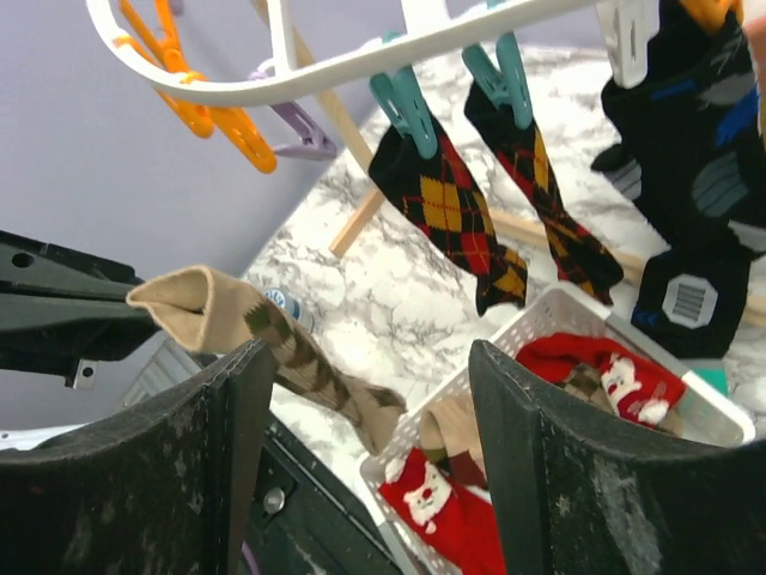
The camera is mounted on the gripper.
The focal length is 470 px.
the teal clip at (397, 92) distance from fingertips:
0.167 meters.
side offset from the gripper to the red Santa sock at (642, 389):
Right by 0.232 meters.
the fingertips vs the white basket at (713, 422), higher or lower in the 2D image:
Higher.
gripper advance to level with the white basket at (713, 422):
0.083 meters.
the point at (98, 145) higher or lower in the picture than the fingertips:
Higher.
